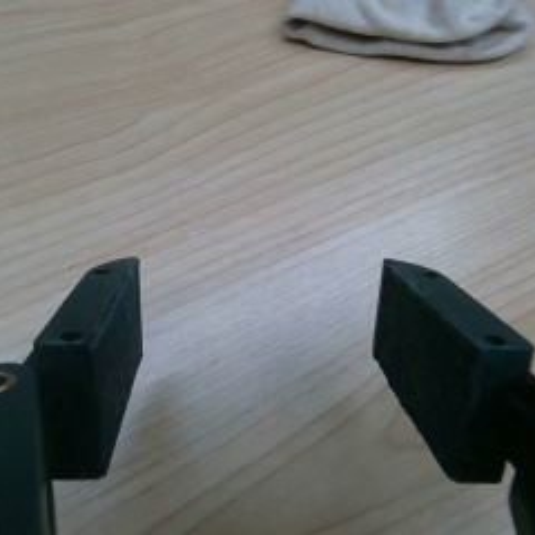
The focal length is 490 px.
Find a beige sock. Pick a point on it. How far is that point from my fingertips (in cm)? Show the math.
Where the fingertips would meet: at (255, 299), depth ≈ 11.4 cm
Beige sock: at (435, 30), depth ≈ 18.7 cm
Ahead = object depth − fingertip depth = 18.7 − 11.4 = 7.3 cm
Right of the fingertips ≈ 7.7 cm
Down from the fingertips ≈ -10.0 cm
Distance = √(ahead² + right² + down²) = √(7.3² + 7.7² + (-10.0)²) = 14.6 cm
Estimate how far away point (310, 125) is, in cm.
17.1
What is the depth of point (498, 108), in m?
0.177
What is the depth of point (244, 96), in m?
0.180
